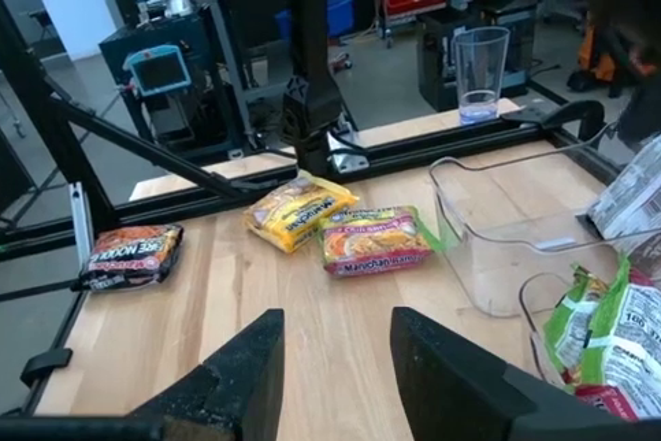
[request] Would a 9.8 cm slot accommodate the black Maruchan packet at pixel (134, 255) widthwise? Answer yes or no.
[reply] No.
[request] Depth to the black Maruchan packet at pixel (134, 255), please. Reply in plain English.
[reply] 61.9 cm from the camera.
